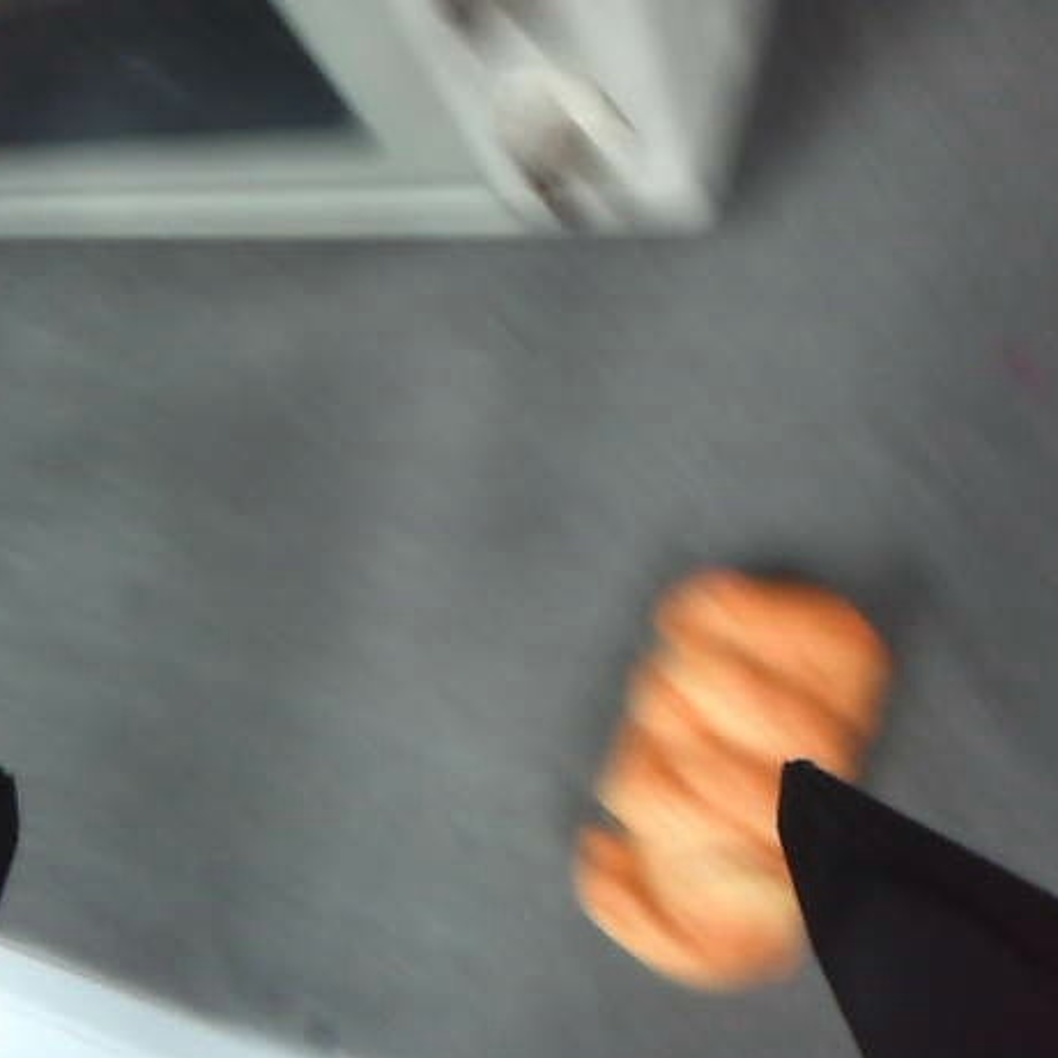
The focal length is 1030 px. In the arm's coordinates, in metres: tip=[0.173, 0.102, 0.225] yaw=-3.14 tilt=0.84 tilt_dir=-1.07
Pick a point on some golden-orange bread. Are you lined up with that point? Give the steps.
Golden-orange bread: pixel (769, 672)
Going straight down, the gripper lands at: (697, 865)
Error right in the picture ≈ 0.022 m
Error up in the picture ≈ 0.048 m
Picture right, in the arm's axes = (cos(yaw), sin(yaw)) = (cos(-3.14), sin(-3.14)) = (-1.000, -0.002)
Picture up, in the arm's axes = (-sin(yaw), cos(yaw)) = (0.002, -1.000)
Move = error right × picture right + error up × picture up = 0.022 × (-1.000, -0.002) + 0.048 × (0.002, -1.000) = (-0.022, -0.048) m
Target = tip + move = (0.173, 0.102) + (-0.022, -0.048) = (0.151, 0.054) m
Length of the move = √((-0.022)² + (-0.048)²) = 0.053 m
Lined up (within 0.02 m)? 0.053 ≥ 0.02, so no
